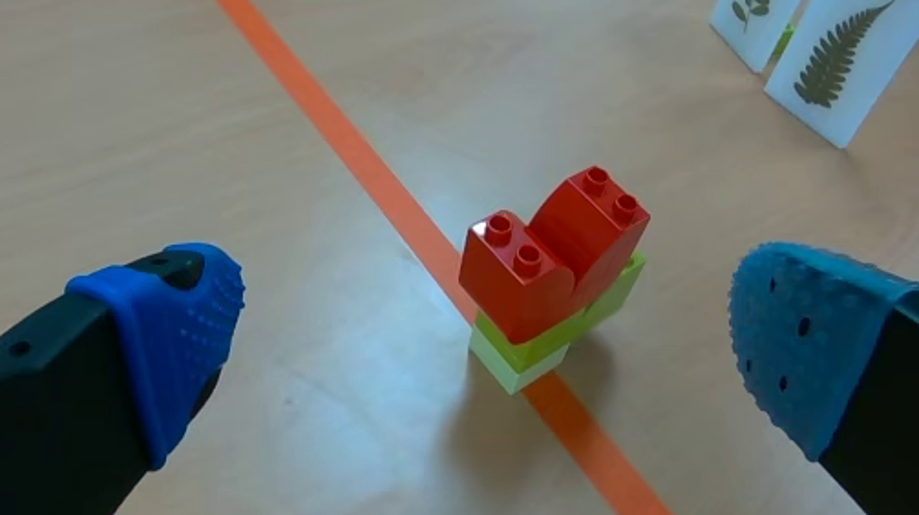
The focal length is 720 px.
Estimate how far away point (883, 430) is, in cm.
8.6
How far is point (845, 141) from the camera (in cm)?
42.9
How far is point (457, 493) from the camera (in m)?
0.291
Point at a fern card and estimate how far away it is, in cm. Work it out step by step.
Location: (848, 39)
Edges: (808, 5), (898, 67)
Apparent size = sqrt((898 - 808)^2 + (67 - 5)^2) = 109 px
True size ≈ 6.2 cm
Depth = focal length * true size / apparent size = 720 * 6.2 / 109 = 41.0 cm
